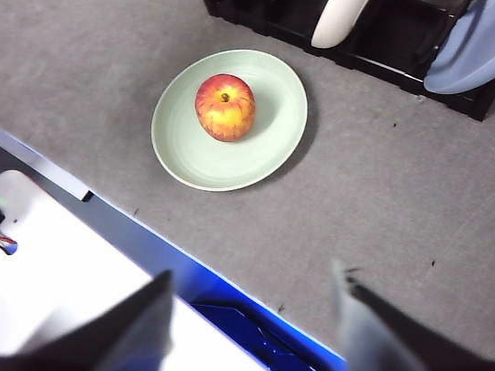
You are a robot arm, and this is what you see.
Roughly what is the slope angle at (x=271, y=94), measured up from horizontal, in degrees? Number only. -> 17
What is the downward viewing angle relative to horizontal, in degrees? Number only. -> 63
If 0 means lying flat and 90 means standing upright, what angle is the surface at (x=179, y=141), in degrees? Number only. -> 17
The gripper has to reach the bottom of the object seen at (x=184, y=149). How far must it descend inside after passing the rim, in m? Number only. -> 0.021
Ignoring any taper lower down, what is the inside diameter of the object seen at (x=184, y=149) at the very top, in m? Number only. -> 0.182
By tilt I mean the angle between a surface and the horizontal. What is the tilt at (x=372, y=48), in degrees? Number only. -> 3
